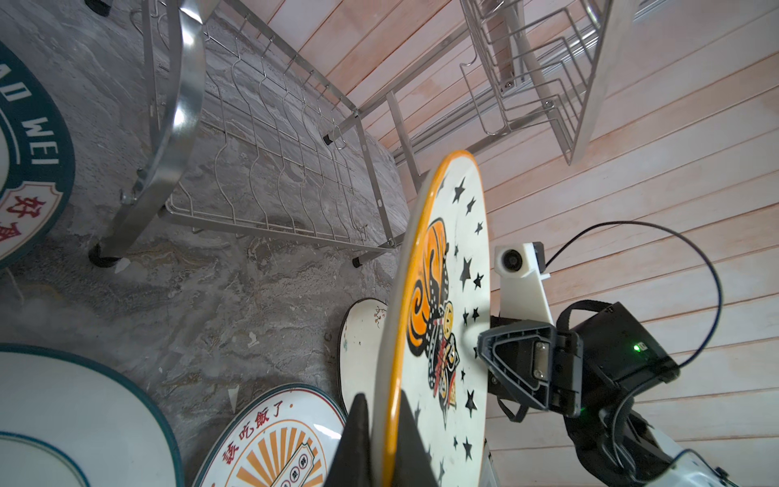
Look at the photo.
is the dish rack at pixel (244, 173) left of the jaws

Yes

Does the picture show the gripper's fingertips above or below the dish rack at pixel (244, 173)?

Below

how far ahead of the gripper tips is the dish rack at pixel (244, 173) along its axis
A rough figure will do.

Around 26 centimetres

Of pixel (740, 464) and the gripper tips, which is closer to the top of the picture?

The gripper tips

